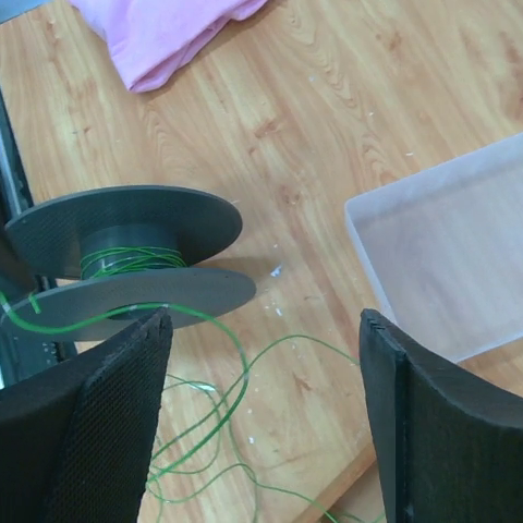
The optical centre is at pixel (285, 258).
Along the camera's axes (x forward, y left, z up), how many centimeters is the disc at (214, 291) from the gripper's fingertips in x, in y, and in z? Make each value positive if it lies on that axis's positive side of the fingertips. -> (23.0, 5.2, -0.7)
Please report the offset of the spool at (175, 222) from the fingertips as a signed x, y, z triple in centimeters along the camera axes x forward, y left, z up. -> (23.2, 8.3, 4.9)
